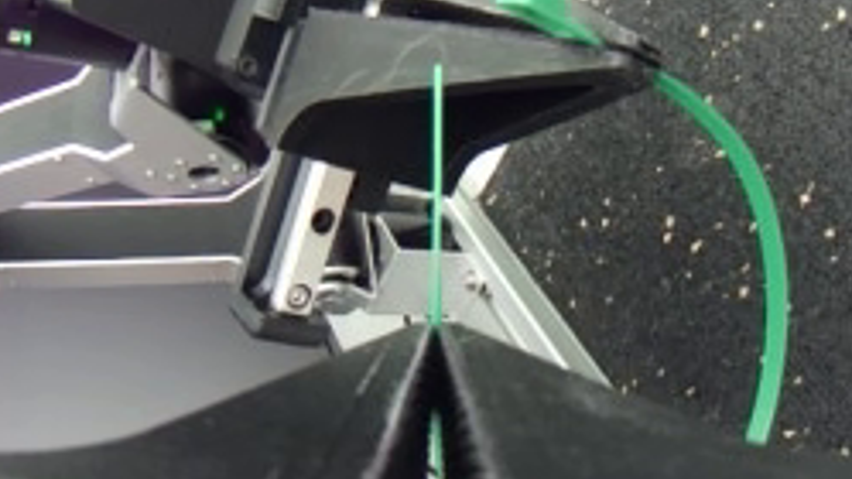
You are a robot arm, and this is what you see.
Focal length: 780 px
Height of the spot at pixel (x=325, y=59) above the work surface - 27 cm
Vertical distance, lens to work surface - 34 cm
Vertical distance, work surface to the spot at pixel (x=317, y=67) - 27 cm
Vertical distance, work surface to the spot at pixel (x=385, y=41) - 27 cm
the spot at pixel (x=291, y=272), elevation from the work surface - 26 cm
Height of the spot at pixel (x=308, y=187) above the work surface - 26 cm
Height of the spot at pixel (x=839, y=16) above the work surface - 0 cm
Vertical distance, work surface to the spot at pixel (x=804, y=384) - 0 cm
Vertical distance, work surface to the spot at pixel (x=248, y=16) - 28 cm
